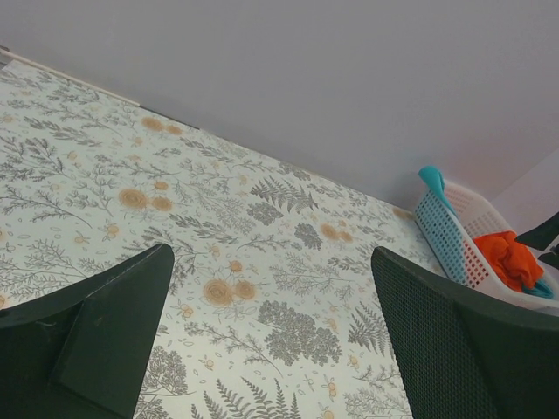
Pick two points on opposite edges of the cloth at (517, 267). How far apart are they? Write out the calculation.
Actual size ≈ 14.5 cm
Edges: (493, 234), (532, 288)
Size in pixels = √((532 - 493)² + (288 - 234)²) = 67 px
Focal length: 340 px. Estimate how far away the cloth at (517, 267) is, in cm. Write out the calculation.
Depth = focal length · actual size / size in pixels = 340 · 14.5 / 67 = 73.6 cm
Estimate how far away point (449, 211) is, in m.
0.749
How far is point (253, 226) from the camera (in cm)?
56.6
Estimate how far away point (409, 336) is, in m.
0.108
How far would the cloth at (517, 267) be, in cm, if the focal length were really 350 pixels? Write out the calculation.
Depth = focal length · actual size / size in pixels = 350 · 14.5 / 67 = 75.7 cm
